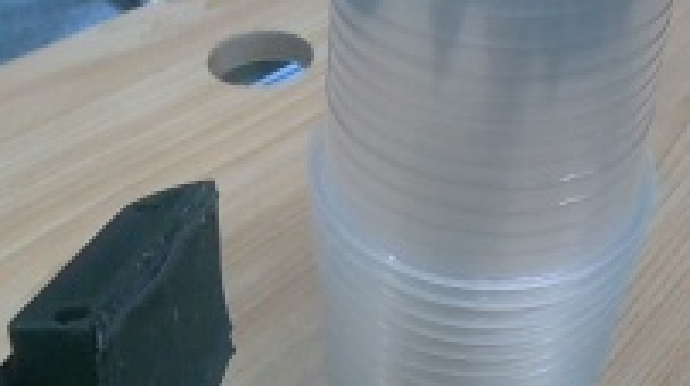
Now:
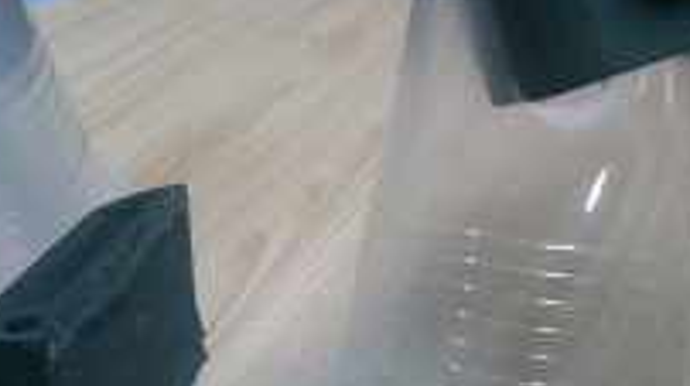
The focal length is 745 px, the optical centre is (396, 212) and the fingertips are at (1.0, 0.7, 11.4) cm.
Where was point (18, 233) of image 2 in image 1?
[582, 179]
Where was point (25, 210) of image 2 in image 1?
[596, 161]
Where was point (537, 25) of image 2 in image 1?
out of view
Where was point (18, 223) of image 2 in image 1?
[587, 170]
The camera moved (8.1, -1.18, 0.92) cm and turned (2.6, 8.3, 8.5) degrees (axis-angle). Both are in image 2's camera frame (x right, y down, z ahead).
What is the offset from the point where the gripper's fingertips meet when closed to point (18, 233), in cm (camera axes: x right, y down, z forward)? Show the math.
Same point in image 1: (582, 179)
Lens distortion: small
Without the rotation = (582, 179) rotated by (-2.6, -8.3, -8.5) degrees = (467, 195)
Parallax in x = 467 − 18 = 449 px
Pixels from centre = 467 − 396 = 71 px
Depth = (focal length × move right − pixels from centre × move ahead) ÷ parallax = (745 × 8.1 − 71 × 0.92) ÷ 449 = (6034.5 − 65.32) ÷ 449 = 5969.18 ÷ 449 = 13.3 cm
Right of the camera = (x − centre x) × depth ÷ focal length = (18 − 396) × 13.3 ÷ 745 = -6.7 cm
Down from the camera = (y − centre y) × depth ÷ focal length = (233 − 212) × 13.3 ÷ 745 = 0.4 cm
Offset = (right, down, depth) − fingertips = (-6.7, 0.4, 13.3) − (1.0, 0.7, 11.4) = (-7.7, -0.3, 1.9) cm
Between the fingers? no
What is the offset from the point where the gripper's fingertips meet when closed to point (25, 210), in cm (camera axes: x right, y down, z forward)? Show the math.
Same point in image 1: (596, 161)
Lens distortion: small
Without the rotation = (596, 161) rotated by (-2.6, -8.3, -8.5) degrees = (477, 175)
Parallax in x = 477 − 25 = 452 px
Pixels from centre = 477 − 396 = 81 px
Depth = (focal length × move right − pixels from centre × move ahead) ÷ parallax = (745 × 8.1 − 81 × 0.92) ÷ 452 = (6034.5 − 74.52) ÷ 452 = 5959.98 ÷ 452 = 13.2 cm
Right of the camera = (x − centre x) × depth ÷ focal length = (25 − 396) × 13.2 ÷ 745 = -6.6 cm
Down from the camera = (y − centre y) × depth ÷ focal length = (210 − 212) × 13.2 ÷ 745 = 0.0 cm
Offset = (right, down, depth) − fingertips = (-6.6, 0.0, 13.2) − (1.0, 0.7, 11.4) = (-7.6, -0.7, 1.8) cm
Between the fingers? no
